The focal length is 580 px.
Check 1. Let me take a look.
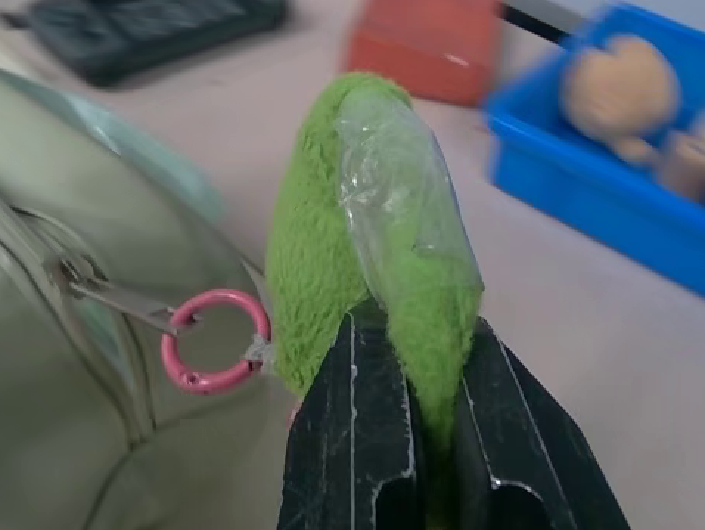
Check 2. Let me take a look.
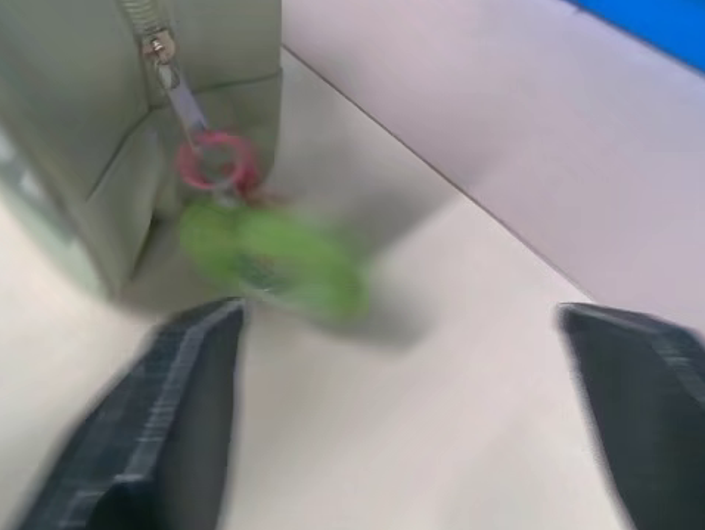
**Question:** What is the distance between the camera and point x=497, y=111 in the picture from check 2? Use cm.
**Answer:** approx. 30.6 centimetres

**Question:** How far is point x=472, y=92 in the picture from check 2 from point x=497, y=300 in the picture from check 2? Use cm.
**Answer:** approx. 12.9 centimetres

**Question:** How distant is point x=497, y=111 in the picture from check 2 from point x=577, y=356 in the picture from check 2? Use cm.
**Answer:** approx. 23.2 centimetres

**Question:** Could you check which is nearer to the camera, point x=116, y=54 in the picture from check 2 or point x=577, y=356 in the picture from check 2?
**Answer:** point x=577, y=356 in the picture from check 2

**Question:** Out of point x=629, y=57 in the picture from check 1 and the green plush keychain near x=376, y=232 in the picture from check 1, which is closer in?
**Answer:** the green plush keychain near x=376, y=232 in the picture from check 1

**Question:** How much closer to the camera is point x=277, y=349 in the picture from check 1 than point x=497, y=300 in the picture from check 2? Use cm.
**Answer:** 12.2 centimetres

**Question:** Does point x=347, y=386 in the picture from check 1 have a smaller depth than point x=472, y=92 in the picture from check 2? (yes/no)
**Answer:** yes

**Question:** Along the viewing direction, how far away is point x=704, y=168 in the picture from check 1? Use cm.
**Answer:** approx. 38.5 centimetres

